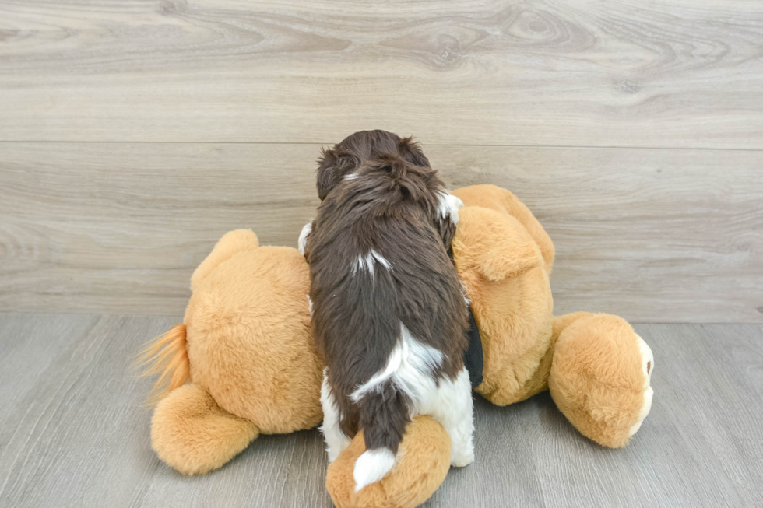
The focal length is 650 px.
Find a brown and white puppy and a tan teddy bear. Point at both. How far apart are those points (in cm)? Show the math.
Brown and white puppy: pixel (387, 302), depth ≈ 47.2 cm
Tan teddy bear: pixel (284, 360), depth ≈ 53.9 cm
Difference in the image plane ≈ 10.0 cm
Depth difference = 53.9 - 47.2 = 6.7 cm
Total distance = sqrt(difference in the image plane^2 + depth difference^2) = sqrt(10.0^2 + 6.7^2) = 12.0 cm
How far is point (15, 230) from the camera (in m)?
0.72
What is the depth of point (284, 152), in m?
0.67
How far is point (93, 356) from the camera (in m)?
0.69
